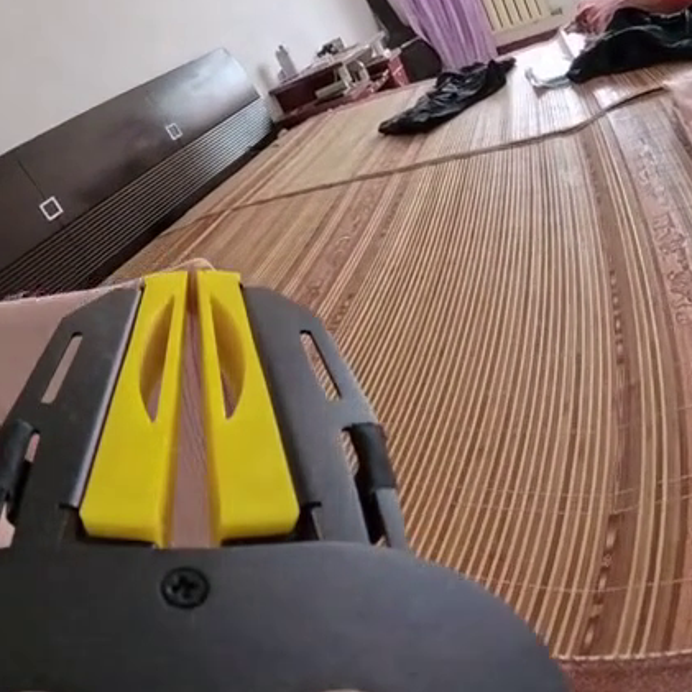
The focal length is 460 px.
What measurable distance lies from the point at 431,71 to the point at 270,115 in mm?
1768

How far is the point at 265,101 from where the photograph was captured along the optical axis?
2.434m

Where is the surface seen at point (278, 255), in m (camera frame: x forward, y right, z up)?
(1.155, -0.167, 0.227)

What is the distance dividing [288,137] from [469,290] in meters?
1.689

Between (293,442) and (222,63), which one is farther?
(222,63)

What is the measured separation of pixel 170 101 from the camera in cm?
185.6

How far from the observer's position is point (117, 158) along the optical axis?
1649 millimetres

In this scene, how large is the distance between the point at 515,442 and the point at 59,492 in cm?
55.7

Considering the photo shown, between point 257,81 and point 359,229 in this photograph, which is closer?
point 359,229

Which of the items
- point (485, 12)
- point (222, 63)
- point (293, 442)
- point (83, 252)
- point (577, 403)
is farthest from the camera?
point (485, 12)

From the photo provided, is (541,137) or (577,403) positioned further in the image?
(541,137)

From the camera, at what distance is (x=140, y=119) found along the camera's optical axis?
1734mm

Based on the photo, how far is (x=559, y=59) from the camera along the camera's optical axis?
1.310 meters

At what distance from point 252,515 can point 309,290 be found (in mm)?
926

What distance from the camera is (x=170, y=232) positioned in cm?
172.5

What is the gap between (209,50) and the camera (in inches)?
81.06

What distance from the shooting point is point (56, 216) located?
145.2cm

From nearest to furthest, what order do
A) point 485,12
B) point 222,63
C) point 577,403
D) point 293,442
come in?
1. point 293,442
2. point 577,403
3. point 222,63
4. point 485,12

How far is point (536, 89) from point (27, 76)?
6.231ft

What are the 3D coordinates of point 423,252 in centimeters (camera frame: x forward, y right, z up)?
(91.9, 15.6, 17.7)

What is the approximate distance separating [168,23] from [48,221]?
1.275 meters

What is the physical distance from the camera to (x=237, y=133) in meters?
2.169

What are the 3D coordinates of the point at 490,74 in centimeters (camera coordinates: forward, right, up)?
(143.7, 56.3, 88.4)
